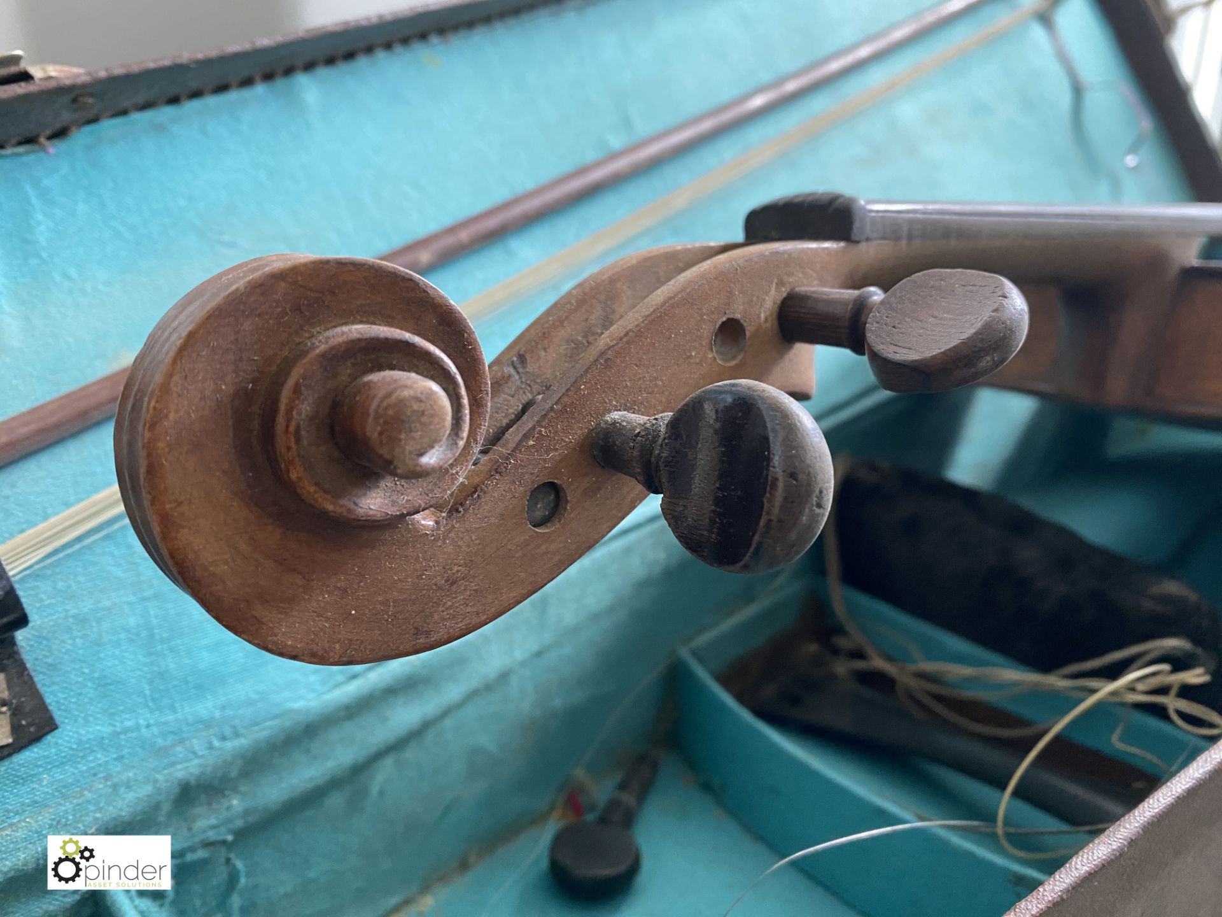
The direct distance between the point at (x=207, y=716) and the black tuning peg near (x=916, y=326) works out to 0.16m.
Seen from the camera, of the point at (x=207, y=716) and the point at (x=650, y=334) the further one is the point at (x=207, y=716).
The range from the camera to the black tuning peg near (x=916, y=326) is 0.17m.
